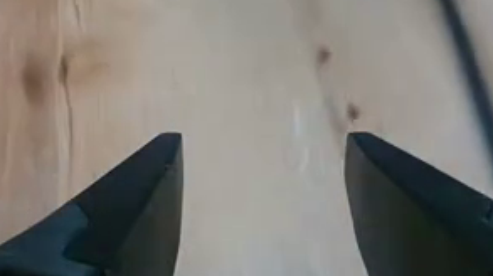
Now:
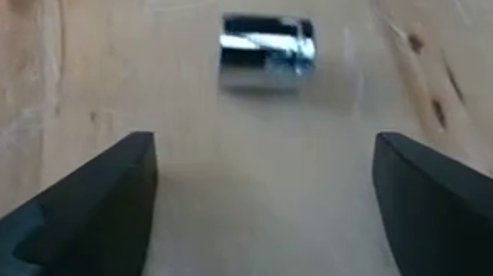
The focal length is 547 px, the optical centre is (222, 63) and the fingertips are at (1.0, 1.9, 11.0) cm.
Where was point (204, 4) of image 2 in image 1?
[183, 89]
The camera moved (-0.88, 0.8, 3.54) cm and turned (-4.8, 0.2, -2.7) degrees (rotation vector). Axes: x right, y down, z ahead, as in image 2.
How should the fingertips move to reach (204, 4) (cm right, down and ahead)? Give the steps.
Match in image 1: (183, 89)
Lens distortion: small
Without the rotation = (183, 89) rotated by (4.8, -0.2, 2.7) degrees = (181, 41)
Parallax in y = 41 − 4 = 37 px
Pixels from centre = 41 − 63 = -22 px
Depth = (focal length × move down − pixels from centre × move ahead) ÷ parallax = (547 × 0.8 − (-22) × 3.54) ÷ 37 = (437.6 − (-77.88)) ÷ 37 = 515.48 ÷ 37 = 13.9 cm
Right of the camera = (x − centre x) × depth ÷ focal length = (204 − 222) × 13.9 ÷ 547 = -0.5 cm
Down from the camera = (y − centre y) × depth ÷ focal length = (4 − 63) × 13.9 ÷ 547 = -1.5 cm
From the fingertips = (right, down, depth) − fingertips = (-0.5, -1.5, 13.9) − (1.0, 1.9, 11.0) = (-1.5, -3.4, 2.9) cm
If I closed now, would that point be between the fingertips? no
